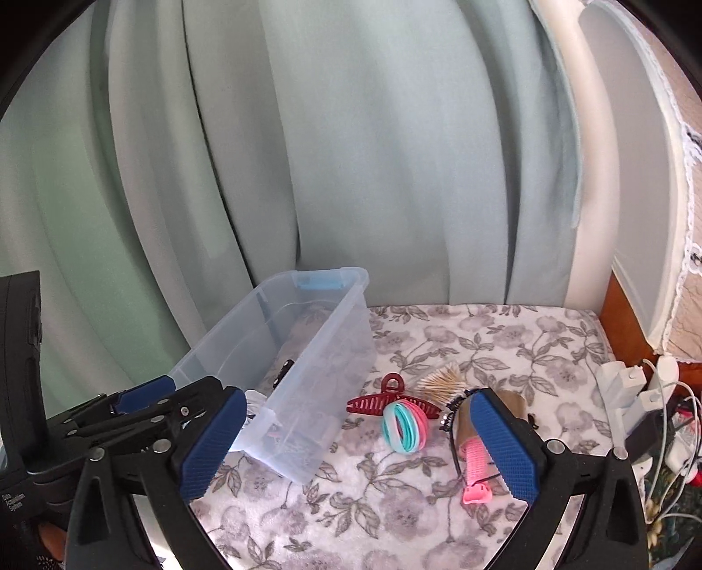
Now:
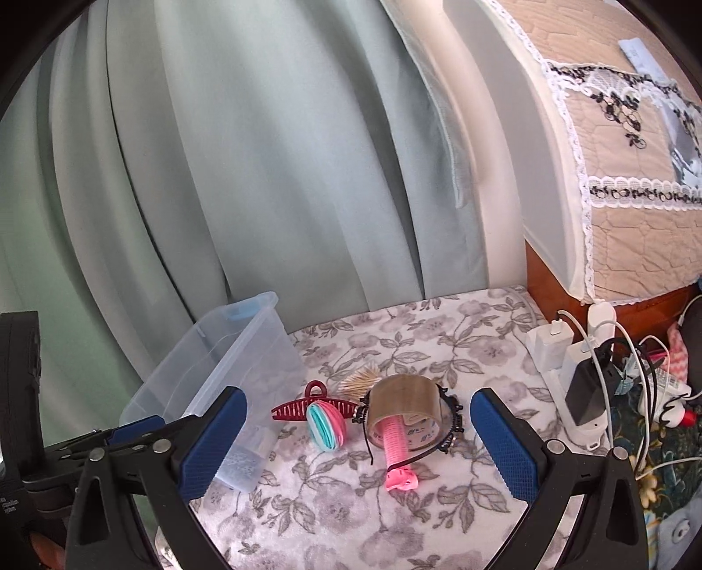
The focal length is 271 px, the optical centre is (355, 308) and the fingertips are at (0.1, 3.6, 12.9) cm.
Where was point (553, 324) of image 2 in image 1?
[635, 369]
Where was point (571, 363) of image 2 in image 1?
[639, 408]
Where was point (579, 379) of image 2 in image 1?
[644, 426]
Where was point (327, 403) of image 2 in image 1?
[413, 403]
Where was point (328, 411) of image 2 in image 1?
[416, 414]
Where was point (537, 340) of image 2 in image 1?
[615, 379]
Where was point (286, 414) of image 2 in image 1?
[362, 407]
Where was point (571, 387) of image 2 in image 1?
[634, 431]
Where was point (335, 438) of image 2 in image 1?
[418, 442]
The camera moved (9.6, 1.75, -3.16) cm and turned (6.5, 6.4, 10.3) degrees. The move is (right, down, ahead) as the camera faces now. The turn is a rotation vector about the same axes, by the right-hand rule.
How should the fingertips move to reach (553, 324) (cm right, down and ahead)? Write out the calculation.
Match in image 1: (635, 369)
Lens distortion: too large to triangulate
Depth ≈ 23.9 cm
Right of the camera ≈ 21.8 cm
Down from the camera ≈ 1.7 cm
From the fingertips = (right, down, depth) - fingertips = (21.8, 1.7, 23.9) - (0.1, 3.6, 12.9) = (21.7, -1.9, 11.0) cm
Would the fingertips close on that exact spot? no
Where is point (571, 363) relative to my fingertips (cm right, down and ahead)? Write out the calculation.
Match in image 1: (639, 408)
Lens distortion: too large to triangulate
Depth ≈ 21.2 cm
Right of the camera ≈ 22.6 cm
Down from the camera ≈ 5.7 cm
From the fingertips = (right, down, depth) - fingertips = (22.6, 5.7, 21.2) - (0.1, 3.6, 12.9) = (22.5, 2.1, 8.3) cm
Would the fingertips close on that exact spot? no
